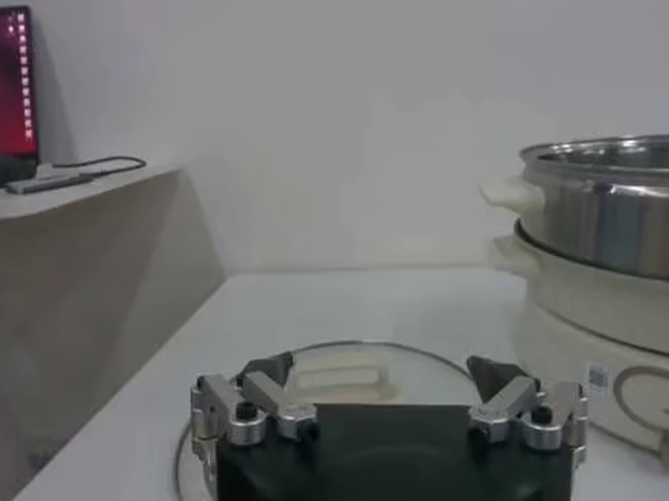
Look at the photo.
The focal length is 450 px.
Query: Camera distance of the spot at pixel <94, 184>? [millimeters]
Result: The depth is 548 millimeters.
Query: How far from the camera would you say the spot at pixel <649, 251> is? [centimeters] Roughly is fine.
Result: It's 29 centimeters away.
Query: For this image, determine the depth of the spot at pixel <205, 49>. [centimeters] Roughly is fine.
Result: About 71 centimeters from the camera.
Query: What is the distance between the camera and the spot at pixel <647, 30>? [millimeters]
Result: 595 millimeters from the camera.
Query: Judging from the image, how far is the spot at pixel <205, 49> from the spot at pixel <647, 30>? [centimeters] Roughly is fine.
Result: Around 65 centimeters.
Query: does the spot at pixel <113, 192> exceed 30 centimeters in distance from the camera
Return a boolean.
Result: True
